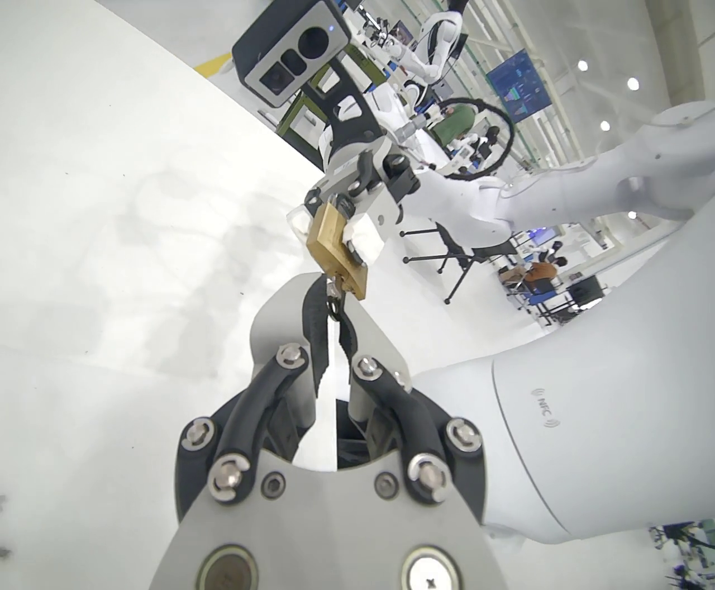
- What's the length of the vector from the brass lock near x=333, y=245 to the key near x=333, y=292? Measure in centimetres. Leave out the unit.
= 2.2
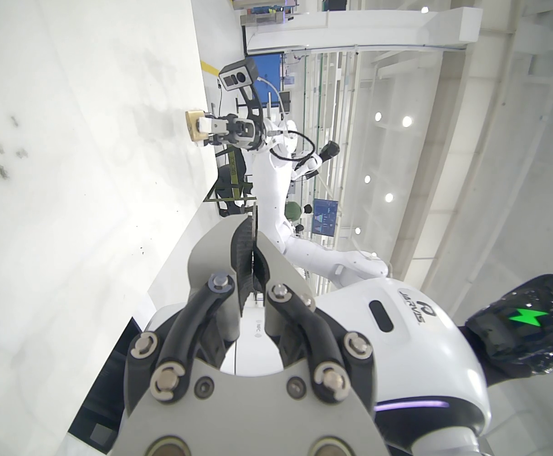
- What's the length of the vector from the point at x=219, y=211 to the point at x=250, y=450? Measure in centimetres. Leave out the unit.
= 311.6
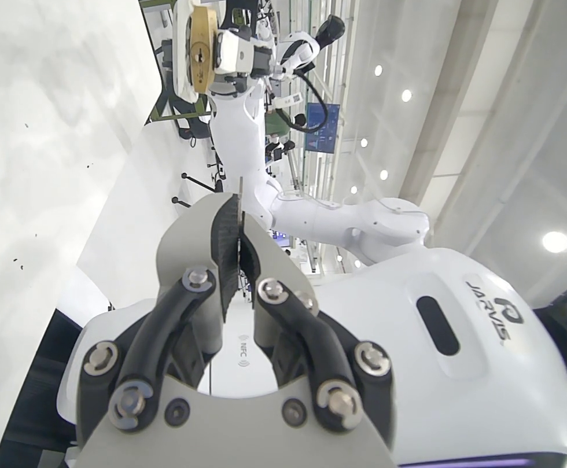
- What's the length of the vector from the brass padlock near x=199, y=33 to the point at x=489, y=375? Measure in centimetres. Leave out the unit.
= 37.8
